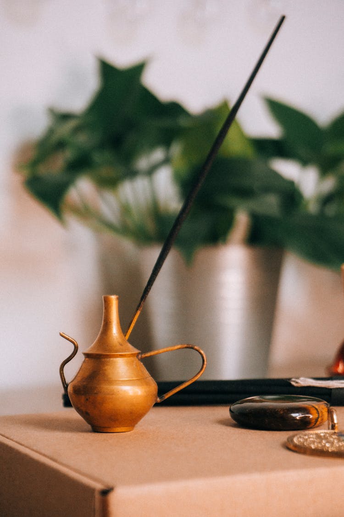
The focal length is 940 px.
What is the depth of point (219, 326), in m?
0.730
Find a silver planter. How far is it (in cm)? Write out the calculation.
Position in the image: (213, 310)
Endpoints: (154, 375), (268, 249)
Size in pixels = √((268 − 154)² + (375 − 249)²) = 170 px
Real size ≈ 13.2 cm
Distance = focal length × real size ÷ size in pixels = 940 × 13.2 ÷ 170 = 73.0 cm
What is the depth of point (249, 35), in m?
0.902
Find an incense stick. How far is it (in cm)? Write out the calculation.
Position in the image: (200, 181)
Endpoints: (125, 336), (282, 16)
Size in pixels = √((282 − 125)² + (336 − 16)²) = 356 px
Real size ≈ 18.9 cm
Distance = focal length × real size ÷ size in pixels = 940 × 18.9 ÷ 356 = 49.9 cm
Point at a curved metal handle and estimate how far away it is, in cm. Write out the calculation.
Position in the image: (186, 381)
Endpoints: (156, 399), (200, 348)
Size in pixels = √((200 − 156)² + (399 − 348)²) = 67 px
Real size ≈ 3.5 cm
Distance = focal length × real size ÷ size in pixels = 940 × 3.5 ÷ 67 = 49.1 cm
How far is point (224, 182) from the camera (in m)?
0.708
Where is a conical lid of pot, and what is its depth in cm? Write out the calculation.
Position in the image: (110, 334)
Endpoints: (110, 294), (110, 356)
Size in pixels = 356 − 294 = 62 px
Real size ≈ 3.2 cm
Distance = focal length × real size ÷ size in pixels = 940 × 3.2 ÷ 62 = 48.5 cm
